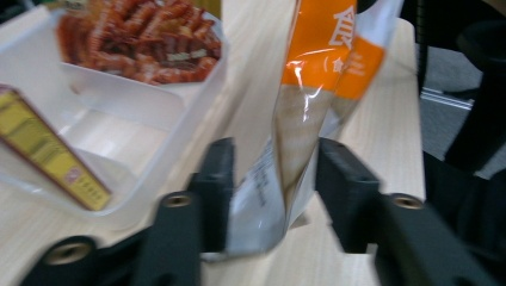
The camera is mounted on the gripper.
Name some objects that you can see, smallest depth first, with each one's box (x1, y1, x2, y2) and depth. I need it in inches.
- yellow box: [0, 85, 111, 211], 5.4 in
- white plastic bin: [0, 7, 228, 229], 10.7 in
- black chair: [424, 19, 506, 285], 11.7 in

